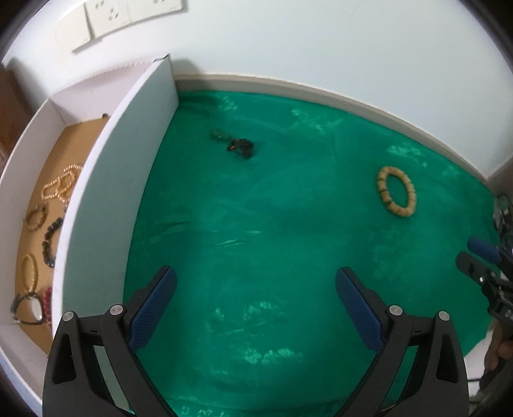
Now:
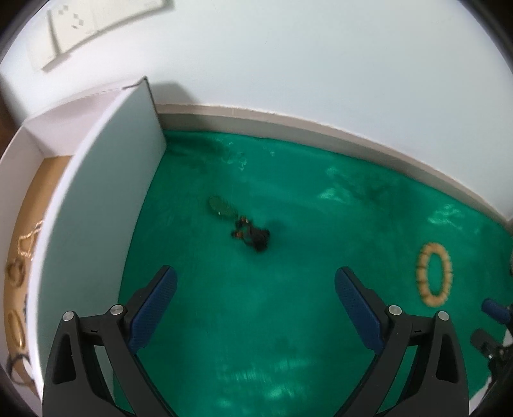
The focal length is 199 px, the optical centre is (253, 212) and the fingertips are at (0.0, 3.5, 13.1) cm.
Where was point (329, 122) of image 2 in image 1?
[297, 81]
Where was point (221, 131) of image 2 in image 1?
[218, 90]
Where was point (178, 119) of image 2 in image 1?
[188, 84]
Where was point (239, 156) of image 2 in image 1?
[232, 105]
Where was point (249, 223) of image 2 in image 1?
[240, 139]
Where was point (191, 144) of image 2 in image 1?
[197, 100]
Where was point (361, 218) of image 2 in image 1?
[323, 141]
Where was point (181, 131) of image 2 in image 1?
[189, 92]
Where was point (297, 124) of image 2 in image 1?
[272, 83]
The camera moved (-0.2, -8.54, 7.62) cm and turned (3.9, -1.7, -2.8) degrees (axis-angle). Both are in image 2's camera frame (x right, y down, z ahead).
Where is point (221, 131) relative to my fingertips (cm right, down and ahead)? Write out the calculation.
Match in image 1: (218, 90)
Lens distortion: too large to triangulate
Depth by eye ≈ 20.5 cm
Right of the camera ≈ -3.6 cm
Down from the camera ≈ -8.9 cm
Offset = (right, down, depth) - fingertips = (-3.6, -8.9, 20.5) - (0.0, 3.5, 13.1) = (-3.6, -12.4, 7.4) cm
Would the fingertips close on that exact spot? no
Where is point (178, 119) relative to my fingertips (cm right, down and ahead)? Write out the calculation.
Match in image 1: (188, 84)
Lens distortion: too large to triangulate
Depth by eye ≈ 19.5 cm
Right of the camera ≈ -8.5 cm
Down from the camera ≈ -10.4 cm
Offset = (right, down, depth) - fingertips = (-8.5, -10.4, 19.5) - (0.0, 3.5, 13.1) = (-8.5, -13.9, 6.4) cm
Would the fingertips close on that exact spot? no
